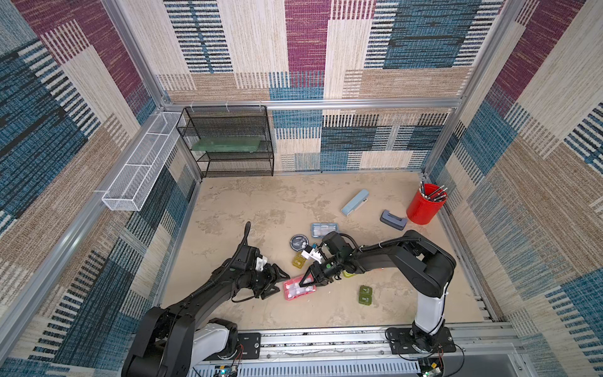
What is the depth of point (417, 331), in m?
0.672
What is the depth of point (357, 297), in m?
0.844
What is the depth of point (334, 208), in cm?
108.8
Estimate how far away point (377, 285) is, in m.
0.870
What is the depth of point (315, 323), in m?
0.796
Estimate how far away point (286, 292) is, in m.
0.845
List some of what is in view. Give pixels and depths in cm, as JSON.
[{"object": "small green two-compartment pillbox", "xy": [365, 297], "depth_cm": 81.9}, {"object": "red pen cup", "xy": [429, 201], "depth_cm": 91.7}, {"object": "black wire mesh shelf", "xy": [225, 139], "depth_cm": 108.7}]
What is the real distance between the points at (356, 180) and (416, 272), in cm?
74.7
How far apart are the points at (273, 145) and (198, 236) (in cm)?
52.9
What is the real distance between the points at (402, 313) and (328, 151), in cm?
75.6
